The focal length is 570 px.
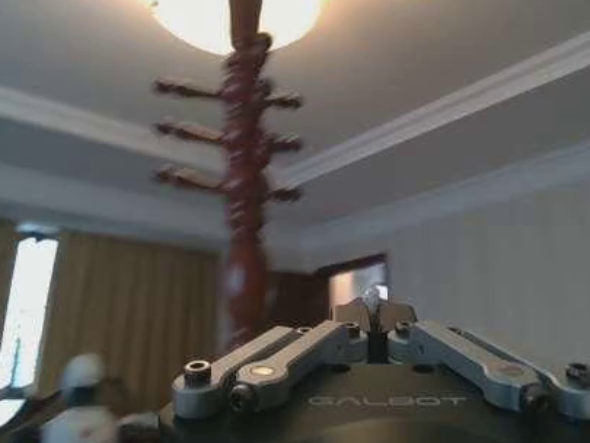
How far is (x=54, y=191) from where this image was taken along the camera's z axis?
14.330 feet

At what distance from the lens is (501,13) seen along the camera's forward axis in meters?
2.458

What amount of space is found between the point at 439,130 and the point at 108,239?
3142 mm

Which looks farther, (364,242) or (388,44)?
(364,242)

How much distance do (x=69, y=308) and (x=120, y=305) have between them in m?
0.411

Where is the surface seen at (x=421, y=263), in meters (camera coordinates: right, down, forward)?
(1.019, 0.330, 4.539)

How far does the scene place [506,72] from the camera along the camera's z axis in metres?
2.947

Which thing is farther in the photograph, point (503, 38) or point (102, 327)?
point (102, 327)

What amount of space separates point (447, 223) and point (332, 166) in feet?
3.508

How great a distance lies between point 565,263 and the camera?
11.699ft

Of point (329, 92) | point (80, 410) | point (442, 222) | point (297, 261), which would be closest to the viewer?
point (80, 410)

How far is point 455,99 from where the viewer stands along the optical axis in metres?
3.216

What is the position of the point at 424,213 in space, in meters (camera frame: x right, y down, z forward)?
(1.058, -0.067, 4.584)

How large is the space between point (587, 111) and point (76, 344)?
13.680ft

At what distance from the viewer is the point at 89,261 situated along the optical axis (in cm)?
505.7

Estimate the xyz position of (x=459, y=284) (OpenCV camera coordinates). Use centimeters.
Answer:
(123.3, 47.2, 421.9)

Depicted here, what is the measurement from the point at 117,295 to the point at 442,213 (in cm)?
285.6

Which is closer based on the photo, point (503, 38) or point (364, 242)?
point (503, 38)

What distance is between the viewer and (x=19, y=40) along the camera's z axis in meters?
2.775

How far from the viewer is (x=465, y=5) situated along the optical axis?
2.404 m

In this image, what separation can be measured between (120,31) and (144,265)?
2977mm

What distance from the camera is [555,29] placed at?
256.3 cm

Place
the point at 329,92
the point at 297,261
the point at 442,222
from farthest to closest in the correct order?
the point at 297,261
the point at 442,222
the point at 329,92
